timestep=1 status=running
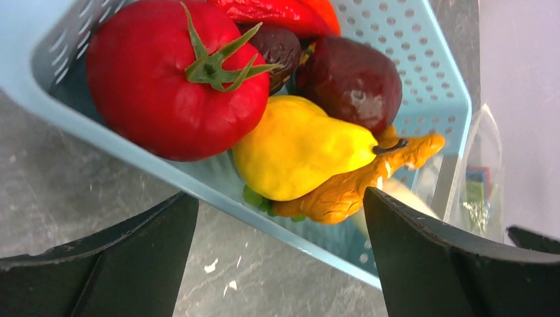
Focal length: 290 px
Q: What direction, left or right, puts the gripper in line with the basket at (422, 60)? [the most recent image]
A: right
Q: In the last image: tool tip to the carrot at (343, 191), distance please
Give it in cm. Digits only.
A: 3.9
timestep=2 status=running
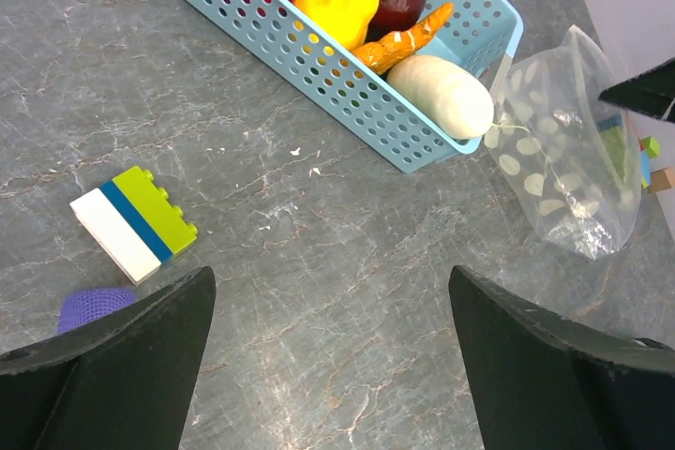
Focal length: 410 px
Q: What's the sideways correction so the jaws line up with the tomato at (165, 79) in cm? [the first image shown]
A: left 4.5
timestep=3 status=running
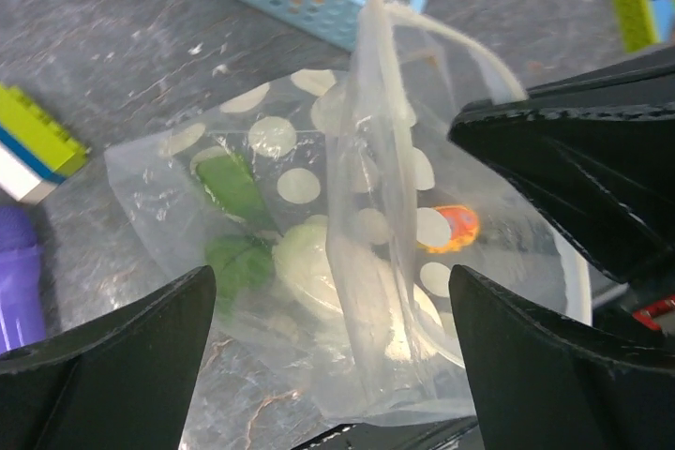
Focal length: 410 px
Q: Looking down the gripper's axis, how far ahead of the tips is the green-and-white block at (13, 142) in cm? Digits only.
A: 13.6
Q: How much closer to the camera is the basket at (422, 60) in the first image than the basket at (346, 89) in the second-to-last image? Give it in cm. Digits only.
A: 8.6
